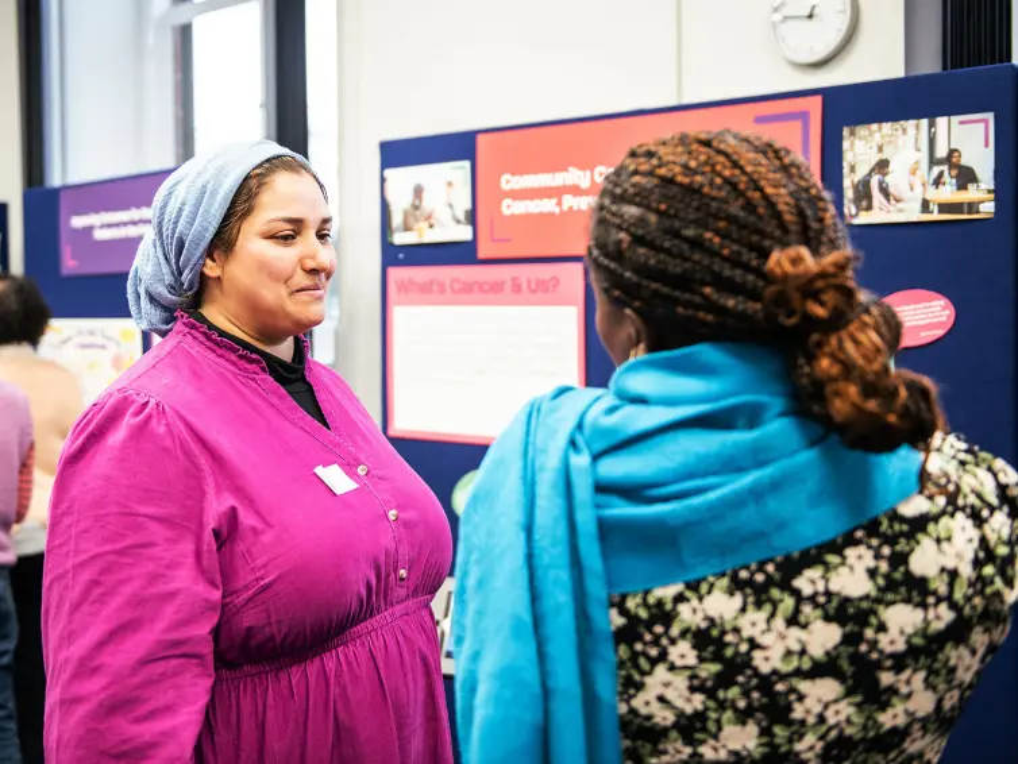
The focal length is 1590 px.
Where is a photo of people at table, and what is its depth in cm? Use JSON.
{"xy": [920, 170], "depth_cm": 303.2}
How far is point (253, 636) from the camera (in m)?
2.54
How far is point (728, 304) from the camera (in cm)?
204.2
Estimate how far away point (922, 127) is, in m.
3.04
